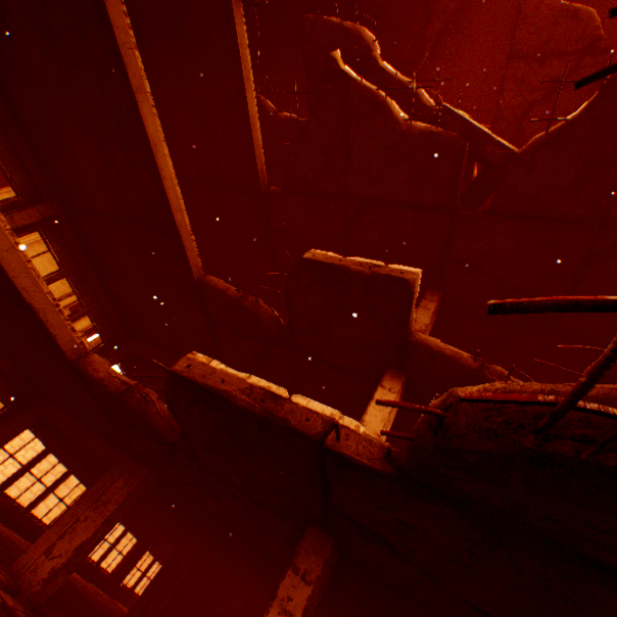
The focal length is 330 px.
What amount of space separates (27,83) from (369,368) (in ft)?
30.6

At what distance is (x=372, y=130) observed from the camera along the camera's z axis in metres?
6.92

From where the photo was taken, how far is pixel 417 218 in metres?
7.47

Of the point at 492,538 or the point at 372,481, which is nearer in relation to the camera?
the point at 492,538

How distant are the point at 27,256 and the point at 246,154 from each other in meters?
5.70

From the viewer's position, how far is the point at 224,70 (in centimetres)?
781

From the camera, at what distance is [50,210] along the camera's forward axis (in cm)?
891

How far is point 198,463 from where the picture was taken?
18.1 feet

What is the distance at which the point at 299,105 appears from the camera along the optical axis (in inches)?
526

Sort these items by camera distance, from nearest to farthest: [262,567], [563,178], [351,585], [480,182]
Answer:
[351,585]
[563,178]
[480,182]
[262,567]

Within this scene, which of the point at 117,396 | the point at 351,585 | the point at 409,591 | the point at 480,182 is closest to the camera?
the point at 409,591

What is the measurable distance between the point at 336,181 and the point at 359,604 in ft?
27.0

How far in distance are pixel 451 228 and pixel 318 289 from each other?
3466mm

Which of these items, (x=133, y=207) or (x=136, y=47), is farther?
(x=133, y=207)

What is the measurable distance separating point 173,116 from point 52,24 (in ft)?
12.0

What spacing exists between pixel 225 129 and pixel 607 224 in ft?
28.5

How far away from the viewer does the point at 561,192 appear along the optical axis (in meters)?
5.88

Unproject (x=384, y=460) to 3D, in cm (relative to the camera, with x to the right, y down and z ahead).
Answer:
(64, 127, 273)

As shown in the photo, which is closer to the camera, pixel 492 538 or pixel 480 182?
pixel 492 538

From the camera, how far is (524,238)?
654 cm

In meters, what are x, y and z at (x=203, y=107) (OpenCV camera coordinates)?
(-2.75, -5.28, 8.65)

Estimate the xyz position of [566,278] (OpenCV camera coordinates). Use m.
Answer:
(5.22, -0.61, 6.57)

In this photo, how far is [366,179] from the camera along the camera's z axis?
7540 mm
